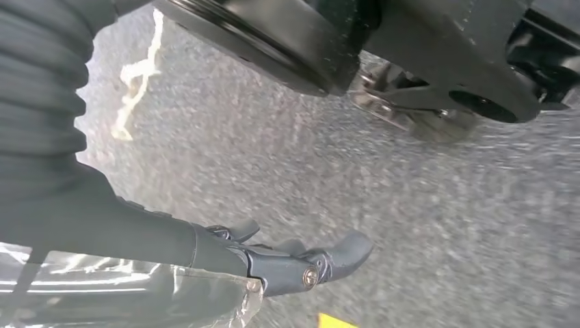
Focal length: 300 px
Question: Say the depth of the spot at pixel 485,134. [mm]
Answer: It's roughly 605 mm from the lens.

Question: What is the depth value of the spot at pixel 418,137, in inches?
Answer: 26.9 in.

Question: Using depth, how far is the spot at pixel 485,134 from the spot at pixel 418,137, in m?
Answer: approx 0.130 m

